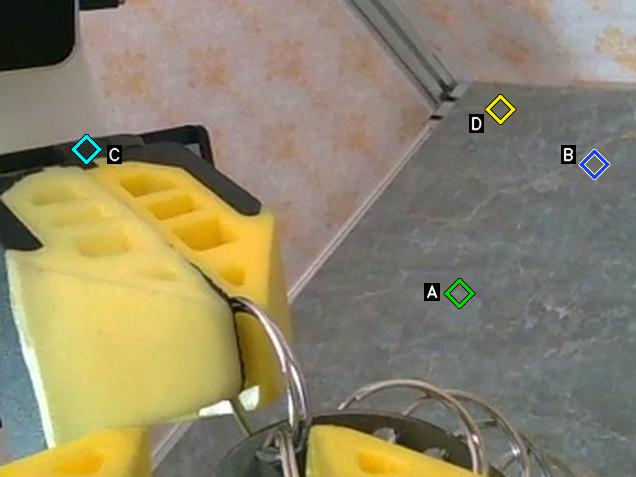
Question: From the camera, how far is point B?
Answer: Roughly 63.4 cm.

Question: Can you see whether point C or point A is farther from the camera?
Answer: Point A.

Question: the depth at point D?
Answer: Roughly 77.8 cm.

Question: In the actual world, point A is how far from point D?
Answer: Roughly 23.9 cm.

